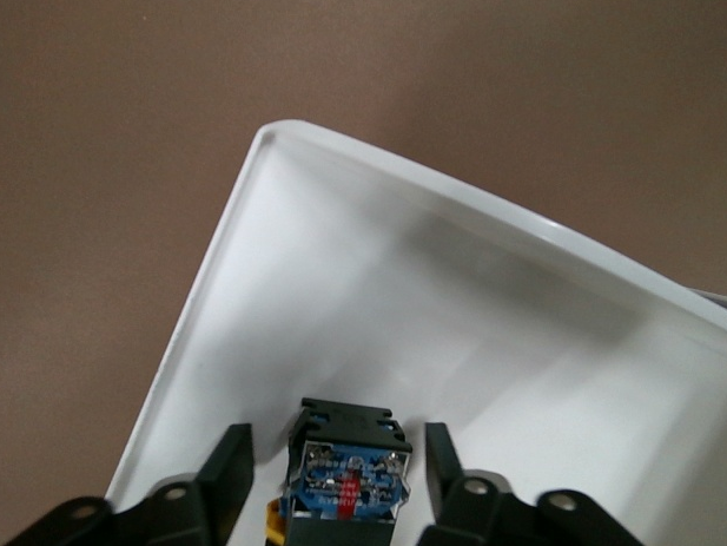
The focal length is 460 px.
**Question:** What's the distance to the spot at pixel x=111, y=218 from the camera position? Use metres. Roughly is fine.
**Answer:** Depth: 0.27 m.

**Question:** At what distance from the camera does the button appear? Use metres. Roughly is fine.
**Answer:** Its depth is about 0.14 m.

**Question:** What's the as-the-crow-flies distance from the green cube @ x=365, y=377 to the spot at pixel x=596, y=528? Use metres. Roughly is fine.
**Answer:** This image doesn't seem to have a green cube in it.

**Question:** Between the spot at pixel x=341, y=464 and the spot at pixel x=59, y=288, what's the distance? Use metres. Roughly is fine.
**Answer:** 0.23 m or so.

